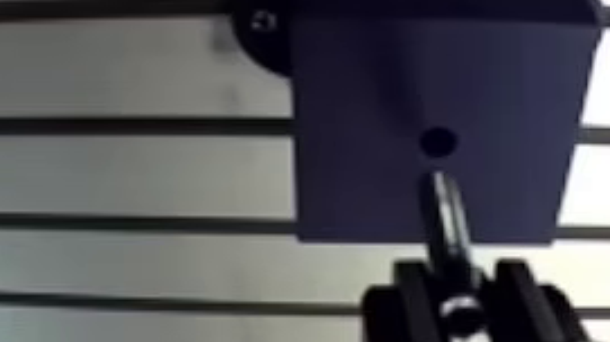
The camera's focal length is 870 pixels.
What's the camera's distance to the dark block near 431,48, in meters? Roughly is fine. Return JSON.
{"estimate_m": 0.20}
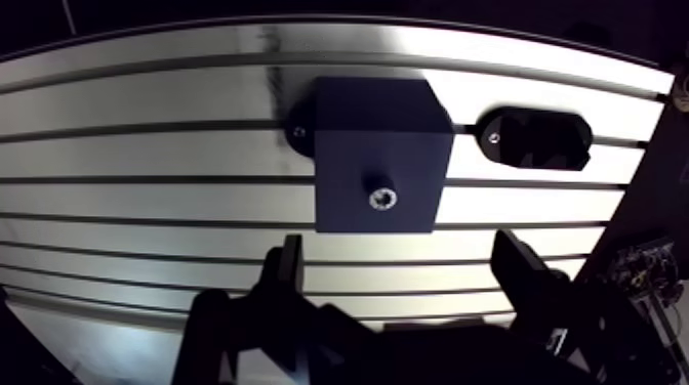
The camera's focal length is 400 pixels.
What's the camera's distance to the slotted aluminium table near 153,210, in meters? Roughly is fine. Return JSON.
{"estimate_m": 0.33}
